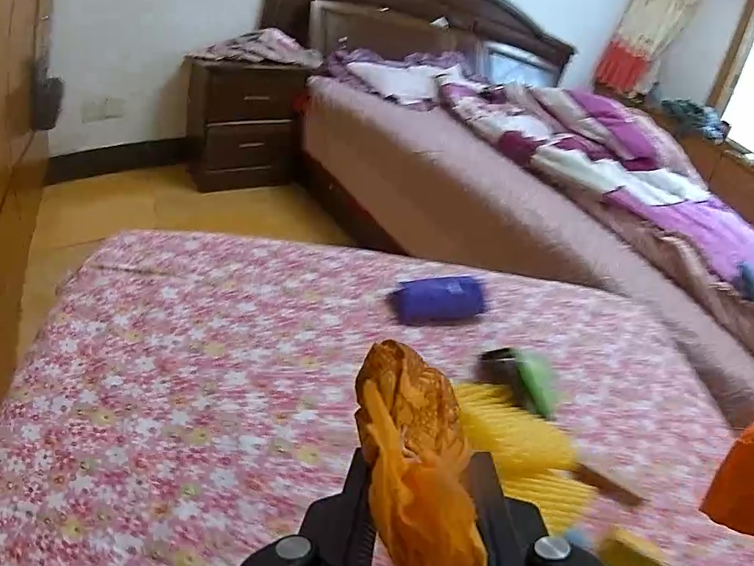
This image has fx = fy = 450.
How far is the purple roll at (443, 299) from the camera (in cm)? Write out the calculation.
Real span ≈ 7.2 cm
Endpoints: (392, 303), (484, 296)
Span in the image = √((484 - 392)² + (303 - 296)²) = 92 px
Depth = focal length × real span / span in the image = 450 × 7.2 / 92 = 35.2 cm
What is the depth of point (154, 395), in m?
0.22
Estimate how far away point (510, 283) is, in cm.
42.6
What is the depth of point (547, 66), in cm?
251.3
